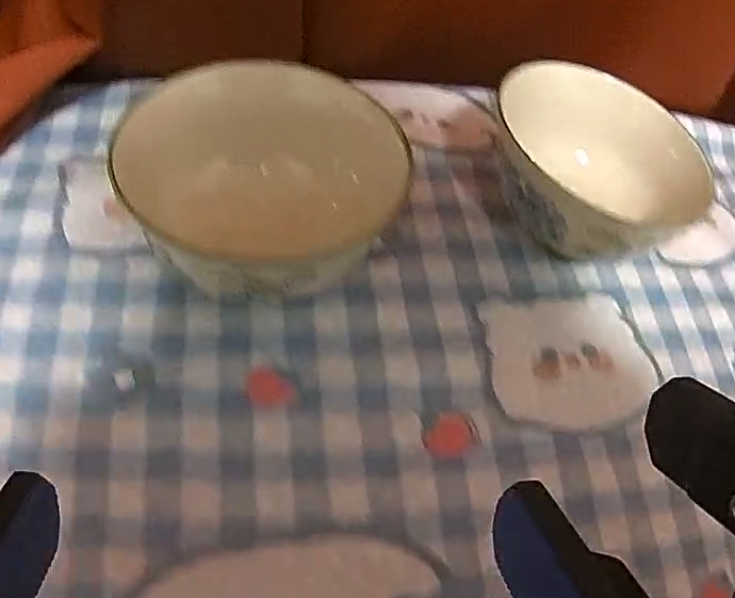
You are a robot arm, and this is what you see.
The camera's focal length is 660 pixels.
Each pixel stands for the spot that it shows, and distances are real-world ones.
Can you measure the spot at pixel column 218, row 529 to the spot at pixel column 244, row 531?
0.4 inches

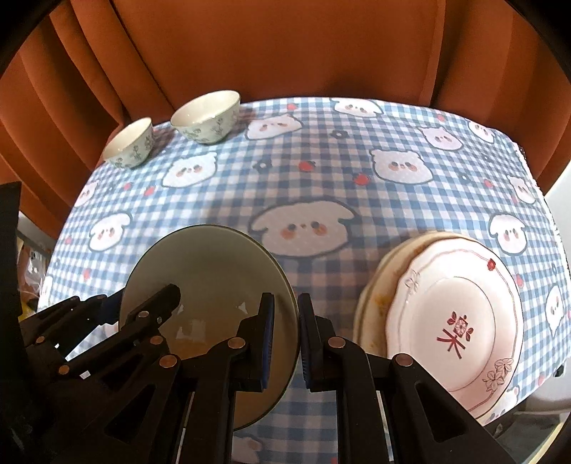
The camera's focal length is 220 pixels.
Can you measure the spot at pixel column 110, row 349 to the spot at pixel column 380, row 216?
11.0 inches

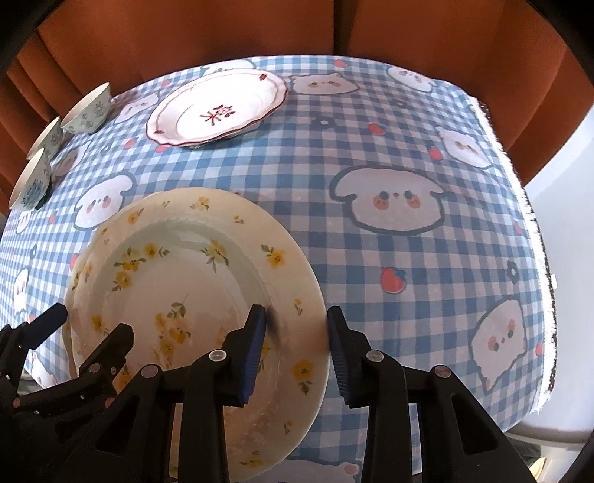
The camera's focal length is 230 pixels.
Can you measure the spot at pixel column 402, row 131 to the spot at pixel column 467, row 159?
4.1 inches

